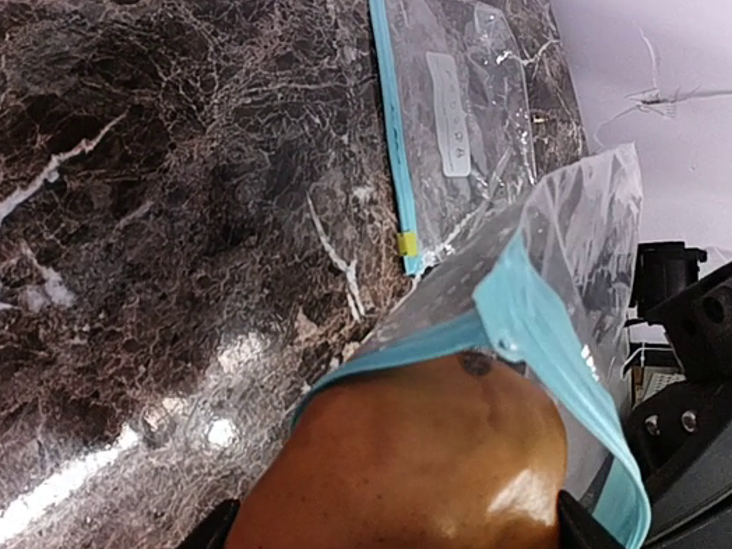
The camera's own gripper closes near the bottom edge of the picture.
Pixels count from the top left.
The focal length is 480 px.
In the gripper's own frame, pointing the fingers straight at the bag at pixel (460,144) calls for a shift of 49 millimetres to the right and 34 millimetres up.
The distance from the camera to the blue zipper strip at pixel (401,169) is 277 millimetres.
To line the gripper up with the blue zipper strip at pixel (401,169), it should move 6 millimetres to the right and 27 millimetres up.
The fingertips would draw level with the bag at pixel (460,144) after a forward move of 269 millimetres.
